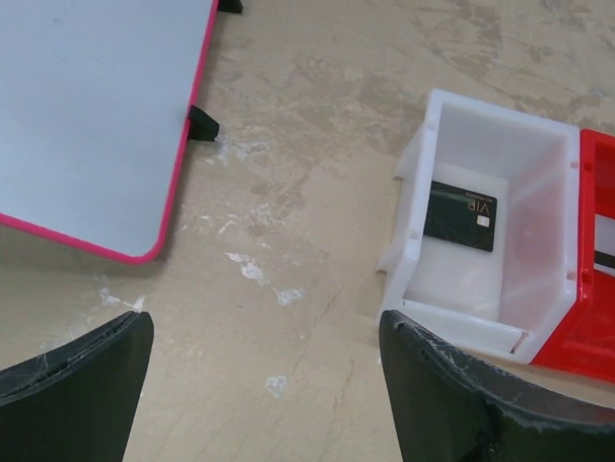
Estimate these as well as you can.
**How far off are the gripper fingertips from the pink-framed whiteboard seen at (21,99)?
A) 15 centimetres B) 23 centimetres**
B

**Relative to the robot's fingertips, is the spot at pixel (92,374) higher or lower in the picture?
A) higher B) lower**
B

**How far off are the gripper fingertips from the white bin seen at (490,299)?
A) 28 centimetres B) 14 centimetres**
A

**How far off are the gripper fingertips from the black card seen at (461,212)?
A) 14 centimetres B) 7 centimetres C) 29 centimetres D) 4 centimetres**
C

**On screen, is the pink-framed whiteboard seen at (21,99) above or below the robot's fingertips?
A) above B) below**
A

